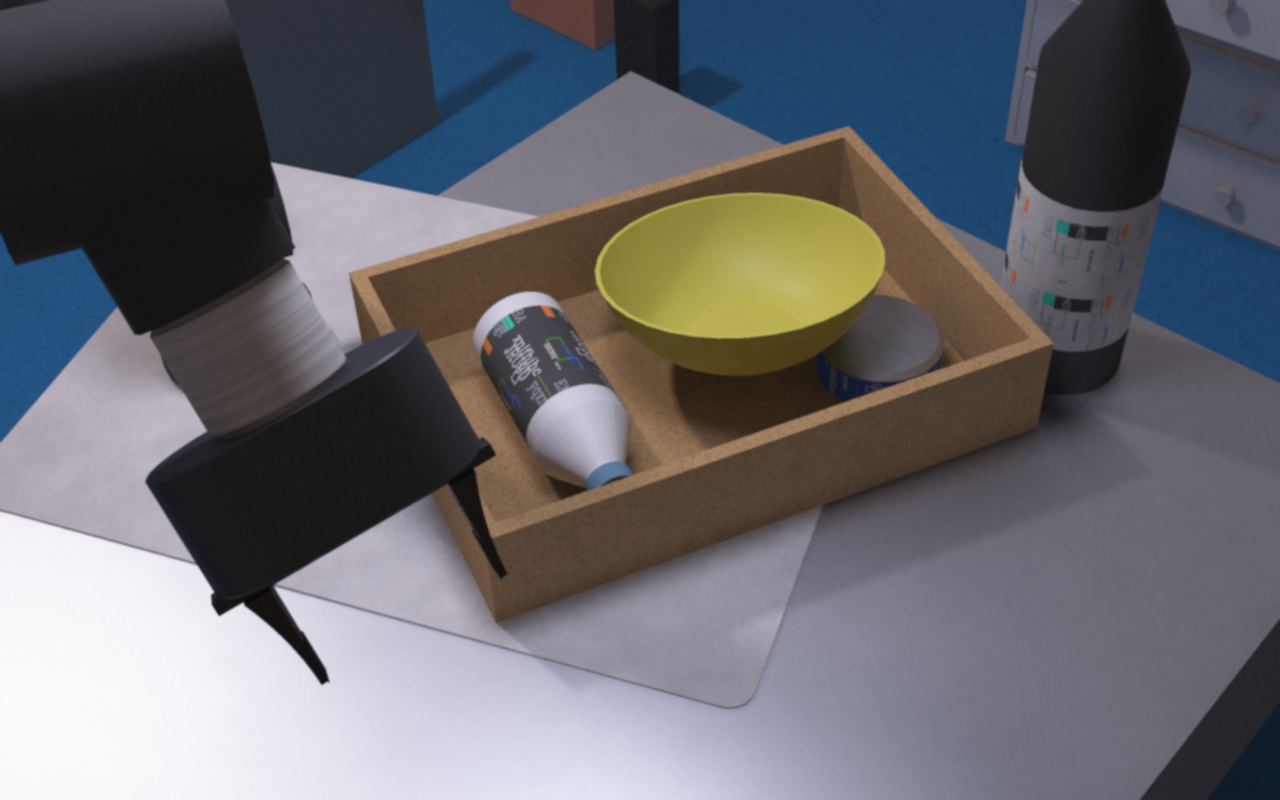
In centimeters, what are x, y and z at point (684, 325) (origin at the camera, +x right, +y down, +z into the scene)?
(3.0, -5.1, 113.5)

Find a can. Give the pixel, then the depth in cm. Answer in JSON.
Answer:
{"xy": [881, 349], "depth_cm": 110.0}

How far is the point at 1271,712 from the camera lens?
68.9cm

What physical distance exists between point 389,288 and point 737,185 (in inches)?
10.28

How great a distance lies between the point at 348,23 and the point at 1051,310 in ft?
5.443

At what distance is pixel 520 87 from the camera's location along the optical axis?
2827 mm

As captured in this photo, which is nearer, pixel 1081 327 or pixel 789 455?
pixel 789 455

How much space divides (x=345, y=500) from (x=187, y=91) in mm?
149

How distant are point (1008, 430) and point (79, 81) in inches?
27.73

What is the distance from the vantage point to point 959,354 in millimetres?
1145

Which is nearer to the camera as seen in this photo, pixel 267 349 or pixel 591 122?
pixel 267 349

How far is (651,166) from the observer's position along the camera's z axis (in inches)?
51.80

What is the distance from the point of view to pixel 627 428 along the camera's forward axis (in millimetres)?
1045

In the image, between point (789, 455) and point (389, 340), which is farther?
point (789, 455)

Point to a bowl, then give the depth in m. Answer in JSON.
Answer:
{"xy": [741, 280], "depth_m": 1.165}

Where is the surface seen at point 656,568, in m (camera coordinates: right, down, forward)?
(0.010, 0.103, 1.020)

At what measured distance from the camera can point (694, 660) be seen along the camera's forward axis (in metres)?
0.969

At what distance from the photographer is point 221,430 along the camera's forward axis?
0.585 meters

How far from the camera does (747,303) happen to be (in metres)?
1.153
